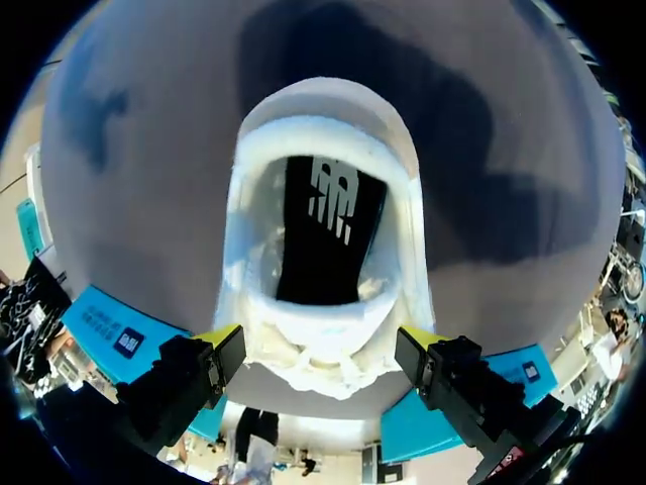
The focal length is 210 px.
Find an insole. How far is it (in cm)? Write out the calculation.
Position in the image: (333, 201)
Endpoints: (284, 229), (373, 235)
Size in the image = √((373 − 284)² + (235 − 229)²) = 89 px
Physical size ≈ 5.7 cm
Distance from the camera = focal length × physical size / size in the image = 210 × 5.7 / 89 = 13.4 cm
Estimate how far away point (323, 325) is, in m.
0.093
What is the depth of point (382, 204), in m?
0.114
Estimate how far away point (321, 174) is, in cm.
11.8
